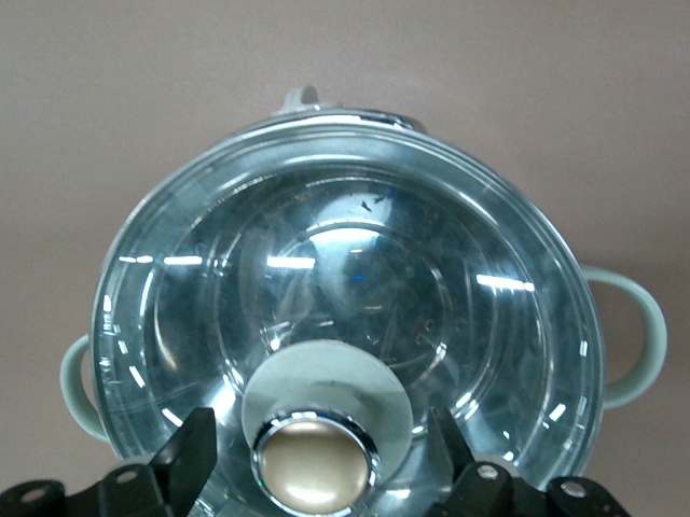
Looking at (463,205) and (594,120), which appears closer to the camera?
(463,205)

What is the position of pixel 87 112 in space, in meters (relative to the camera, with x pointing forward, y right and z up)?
(0.317, -0.199, 0.115)

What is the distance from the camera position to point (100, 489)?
10.3 centimetres

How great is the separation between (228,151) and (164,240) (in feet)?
0.185

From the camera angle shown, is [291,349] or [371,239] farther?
[371,239]

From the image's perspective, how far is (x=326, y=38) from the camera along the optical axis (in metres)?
0.289

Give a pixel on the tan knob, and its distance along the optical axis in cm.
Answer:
(314, 466), 14.3 cm

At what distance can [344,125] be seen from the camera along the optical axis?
6.74 inches

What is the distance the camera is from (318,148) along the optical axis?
0.177 metres

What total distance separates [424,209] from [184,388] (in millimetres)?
170

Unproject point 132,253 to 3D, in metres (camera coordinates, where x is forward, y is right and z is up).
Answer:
(0.196, -0.102, 0.004)

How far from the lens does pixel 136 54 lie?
0.304 metres

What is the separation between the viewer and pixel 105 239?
0.338 metres

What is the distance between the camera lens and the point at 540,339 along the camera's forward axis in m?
0.201

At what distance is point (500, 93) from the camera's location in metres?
0.286

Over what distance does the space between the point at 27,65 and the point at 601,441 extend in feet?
1.745

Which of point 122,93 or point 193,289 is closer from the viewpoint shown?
point 193,289

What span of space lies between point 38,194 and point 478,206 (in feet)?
1.130
